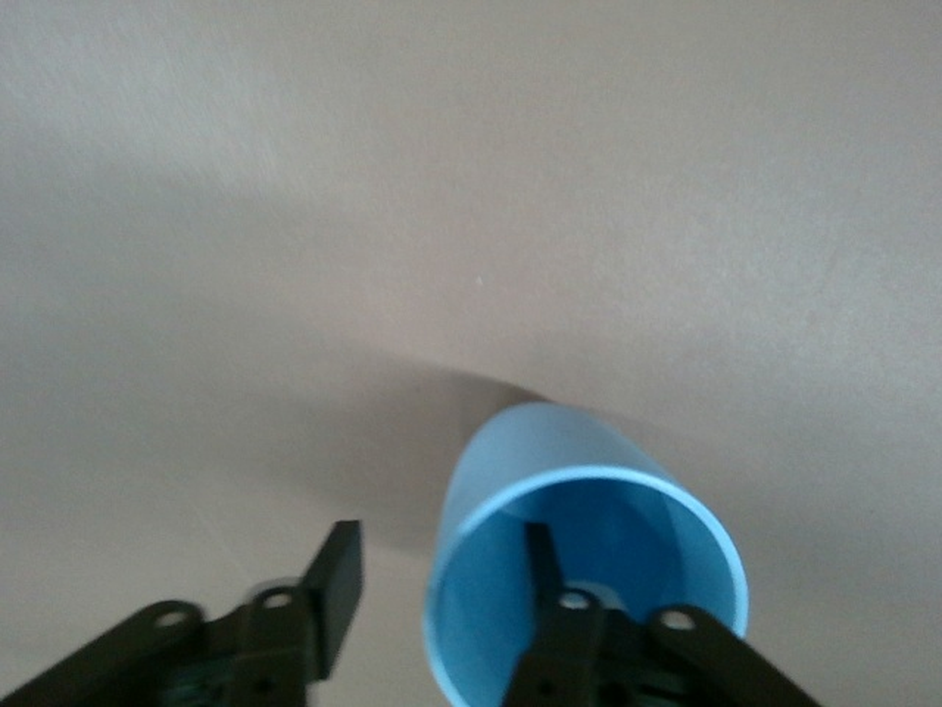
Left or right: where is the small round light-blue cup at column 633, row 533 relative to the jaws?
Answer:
The small round light-blue cup at column 633, row 533? right.
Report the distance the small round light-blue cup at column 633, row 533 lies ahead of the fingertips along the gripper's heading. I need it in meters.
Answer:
0.019m.
